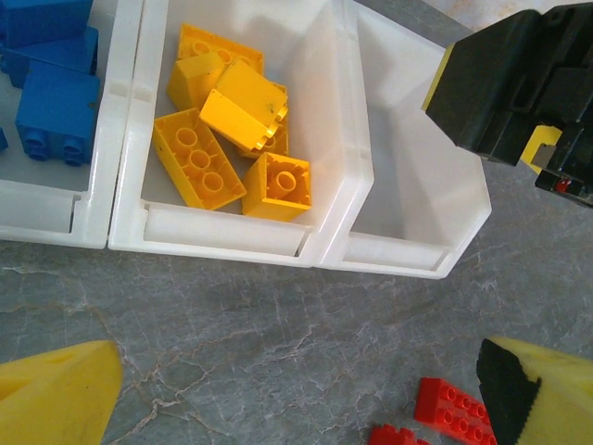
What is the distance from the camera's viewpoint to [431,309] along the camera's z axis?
12.24 inches

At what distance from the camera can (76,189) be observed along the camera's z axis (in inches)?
7.98

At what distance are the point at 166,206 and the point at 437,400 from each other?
228mm

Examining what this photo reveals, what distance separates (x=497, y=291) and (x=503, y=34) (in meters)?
0.279

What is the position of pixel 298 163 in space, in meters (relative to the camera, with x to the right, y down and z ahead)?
(0.004, -0.038, 0.233)

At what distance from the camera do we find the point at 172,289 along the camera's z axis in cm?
21.6

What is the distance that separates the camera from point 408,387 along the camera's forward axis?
0.903 ft

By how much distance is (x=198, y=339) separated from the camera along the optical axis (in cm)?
21.4

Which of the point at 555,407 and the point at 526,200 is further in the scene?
the point at 526,200

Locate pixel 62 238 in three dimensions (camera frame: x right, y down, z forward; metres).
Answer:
(-0.107, 0.007, 0.168)

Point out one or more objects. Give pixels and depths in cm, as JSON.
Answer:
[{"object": "tray", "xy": [223, 235], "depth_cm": 19.9}]

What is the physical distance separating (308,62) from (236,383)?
22.0cm

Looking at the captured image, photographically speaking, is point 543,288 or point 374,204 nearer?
point 374,204

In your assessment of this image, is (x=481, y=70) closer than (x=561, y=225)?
Yes

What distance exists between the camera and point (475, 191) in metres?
0.263

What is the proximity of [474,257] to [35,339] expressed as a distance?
1.179 feet

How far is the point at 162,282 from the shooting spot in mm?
215

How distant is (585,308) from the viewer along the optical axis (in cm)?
43.1
